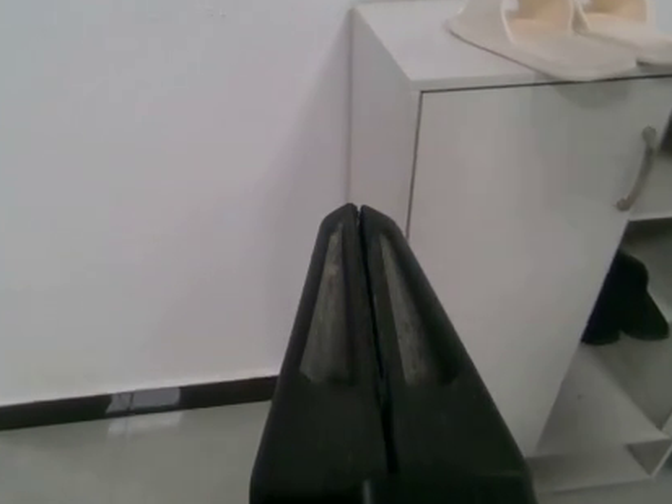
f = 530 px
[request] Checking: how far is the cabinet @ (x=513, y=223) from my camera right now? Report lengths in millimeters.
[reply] About 538mm.
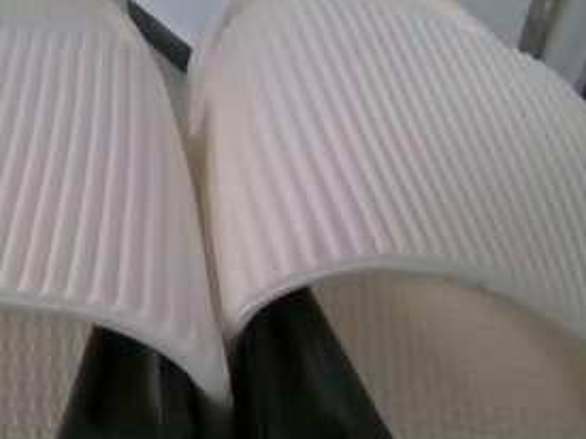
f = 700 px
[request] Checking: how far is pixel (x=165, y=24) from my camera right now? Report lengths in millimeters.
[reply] About 1210mm.
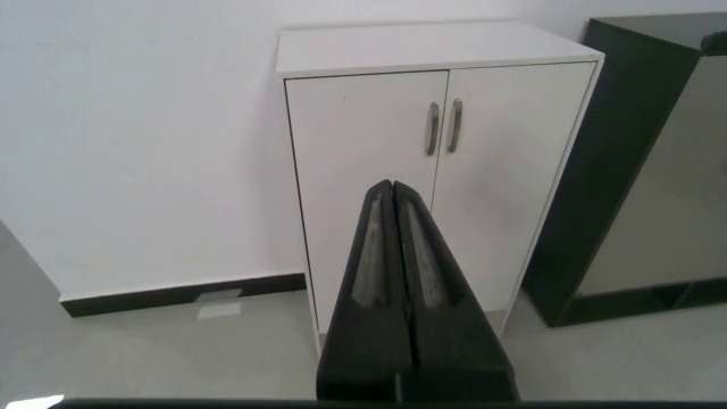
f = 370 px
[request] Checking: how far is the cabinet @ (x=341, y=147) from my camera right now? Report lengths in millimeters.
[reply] About 770mm.
